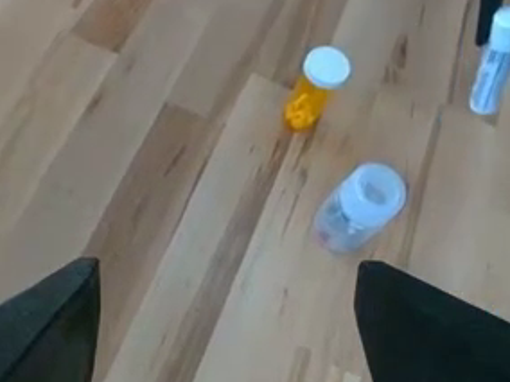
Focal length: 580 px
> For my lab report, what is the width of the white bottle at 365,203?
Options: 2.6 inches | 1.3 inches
1.3 inches
